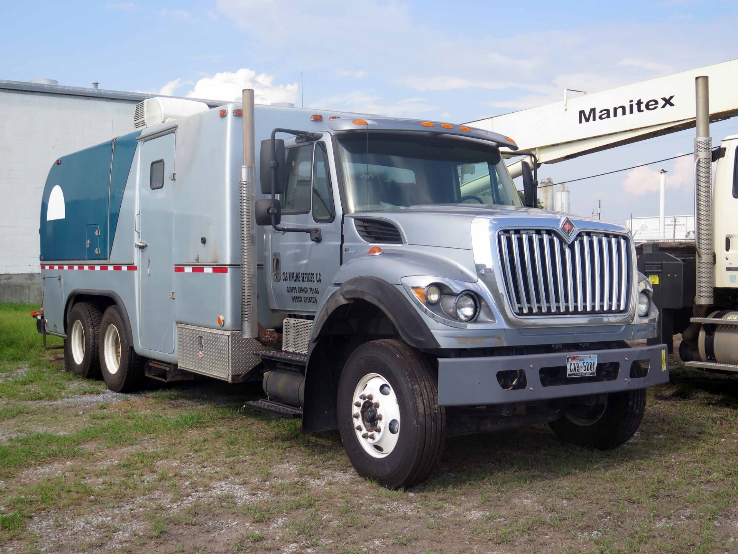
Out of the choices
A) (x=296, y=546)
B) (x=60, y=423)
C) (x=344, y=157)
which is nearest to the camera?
(x=296, y=546)

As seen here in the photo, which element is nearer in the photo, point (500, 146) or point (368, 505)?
point (368, 505)

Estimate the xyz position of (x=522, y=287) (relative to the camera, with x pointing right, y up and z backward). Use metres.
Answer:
(1.03, -0.07, -5.12)

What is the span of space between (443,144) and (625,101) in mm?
4638

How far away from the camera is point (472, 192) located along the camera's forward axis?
6586mm

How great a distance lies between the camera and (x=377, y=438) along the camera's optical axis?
5.31 m

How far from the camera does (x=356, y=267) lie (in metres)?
5.54

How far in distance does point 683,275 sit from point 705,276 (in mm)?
363

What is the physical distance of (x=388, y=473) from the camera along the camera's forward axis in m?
5.19

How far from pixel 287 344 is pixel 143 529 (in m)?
2.34

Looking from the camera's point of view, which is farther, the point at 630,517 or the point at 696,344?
the point at 696,344

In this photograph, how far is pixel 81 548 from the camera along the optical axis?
4.35 meters

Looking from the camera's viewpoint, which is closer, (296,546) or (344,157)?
(296,546)

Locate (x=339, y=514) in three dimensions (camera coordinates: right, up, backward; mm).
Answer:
(-185, -1497, -4793)

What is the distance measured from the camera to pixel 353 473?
573 cm

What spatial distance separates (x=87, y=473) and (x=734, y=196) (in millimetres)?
6813

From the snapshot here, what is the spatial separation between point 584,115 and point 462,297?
6.50 meters

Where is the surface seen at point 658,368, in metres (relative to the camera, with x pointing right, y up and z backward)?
(2.17, -0.69, -5.70)

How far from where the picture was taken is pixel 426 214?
5457 mm

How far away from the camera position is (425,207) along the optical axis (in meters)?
5.95

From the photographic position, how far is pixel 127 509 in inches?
197

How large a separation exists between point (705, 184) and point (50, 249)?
28.5 feet

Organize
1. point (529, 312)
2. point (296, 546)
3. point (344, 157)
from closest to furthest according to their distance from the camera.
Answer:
point (296, 546)
point (529, 312)
point (344, 157)
